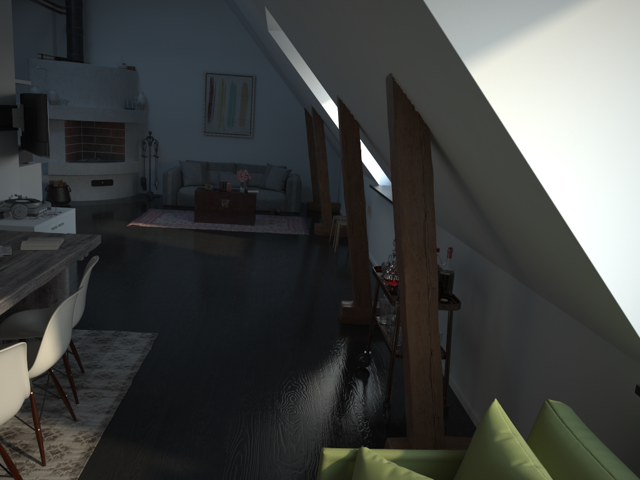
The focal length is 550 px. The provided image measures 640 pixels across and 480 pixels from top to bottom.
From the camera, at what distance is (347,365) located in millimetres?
3885

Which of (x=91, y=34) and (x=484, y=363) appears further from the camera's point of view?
(x=91, y=34)

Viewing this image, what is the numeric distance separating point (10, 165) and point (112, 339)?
3.04m

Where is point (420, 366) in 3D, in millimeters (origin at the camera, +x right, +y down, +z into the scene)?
(459, 576, 2522)

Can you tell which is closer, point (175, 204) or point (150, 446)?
point (150, 446)

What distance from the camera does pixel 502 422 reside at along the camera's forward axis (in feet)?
5.73

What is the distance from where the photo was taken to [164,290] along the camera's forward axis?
521 centimetres

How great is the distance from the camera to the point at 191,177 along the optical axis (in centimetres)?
994

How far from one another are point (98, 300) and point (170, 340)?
111 centimetres

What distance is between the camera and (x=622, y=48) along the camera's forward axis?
1.47 m

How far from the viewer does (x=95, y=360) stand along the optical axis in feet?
12.0

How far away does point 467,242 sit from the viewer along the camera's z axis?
134 inches

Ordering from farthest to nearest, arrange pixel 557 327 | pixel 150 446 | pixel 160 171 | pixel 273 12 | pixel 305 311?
pixel 160 171 → pixel 305 311 → pixel 273 12 → pixel 150 446 → pixel 557 327

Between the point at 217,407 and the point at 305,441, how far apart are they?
592 mm

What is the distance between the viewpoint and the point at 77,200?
31.6ft

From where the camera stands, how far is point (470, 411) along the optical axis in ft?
10.8

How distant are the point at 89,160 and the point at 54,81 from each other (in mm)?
1422

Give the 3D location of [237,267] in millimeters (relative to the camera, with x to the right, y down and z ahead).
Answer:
(-918, 308, 6143)

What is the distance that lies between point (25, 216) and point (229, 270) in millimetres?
2072

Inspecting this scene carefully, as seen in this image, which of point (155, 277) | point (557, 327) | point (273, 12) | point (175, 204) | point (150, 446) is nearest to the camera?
point (557, 327)

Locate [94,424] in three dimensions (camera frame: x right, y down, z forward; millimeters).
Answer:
(-1201, 978, 2946)

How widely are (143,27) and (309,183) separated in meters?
4.24

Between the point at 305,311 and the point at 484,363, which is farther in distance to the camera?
the point at 305,311
